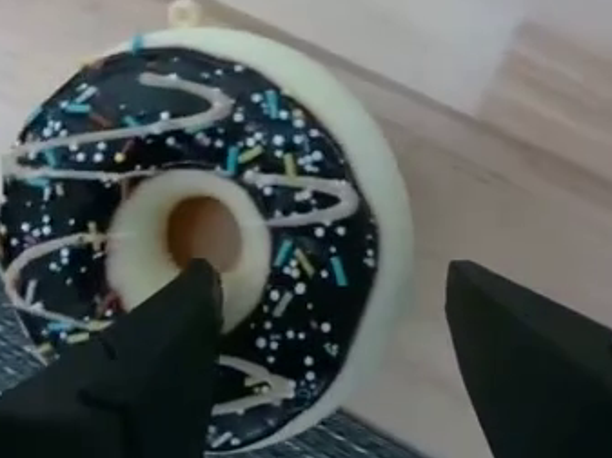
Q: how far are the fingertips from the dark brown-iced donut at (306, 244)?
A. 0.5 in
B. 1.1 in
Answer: A. 0.5 in
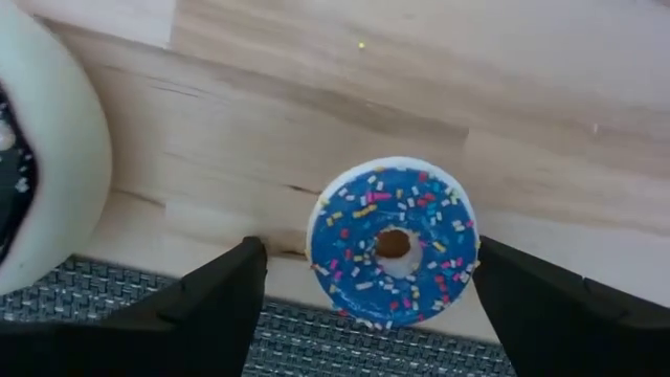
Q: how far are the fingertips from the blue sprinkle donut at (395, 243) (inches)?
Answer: 0.5 in
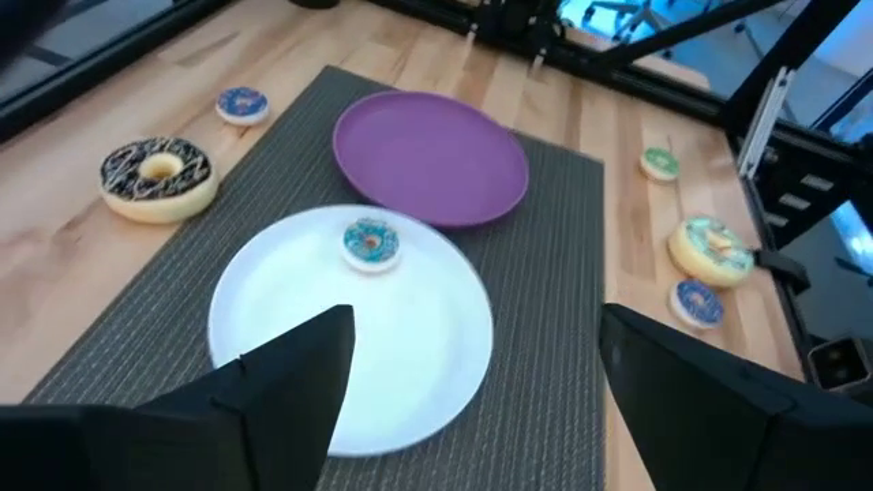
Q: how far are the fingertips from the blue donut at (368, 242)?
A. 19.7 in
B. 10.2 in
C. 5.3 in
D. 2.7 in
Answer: B. 10.2 in
